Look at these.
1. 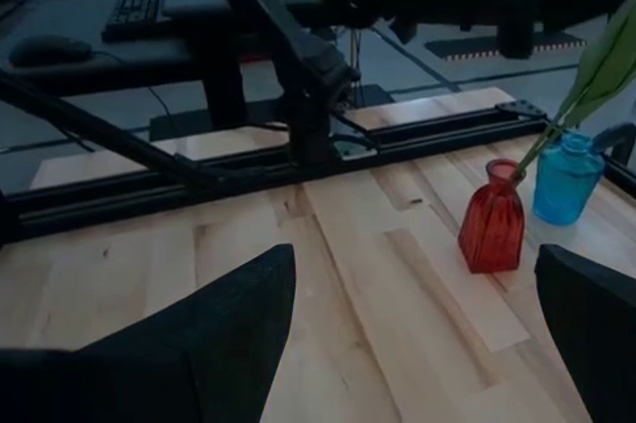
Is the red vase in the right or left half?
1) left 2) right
2
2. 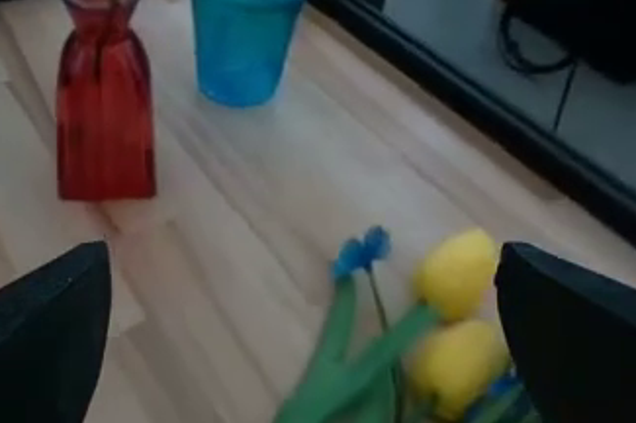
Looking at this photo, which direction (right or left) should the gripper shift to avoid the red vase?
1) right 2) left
1
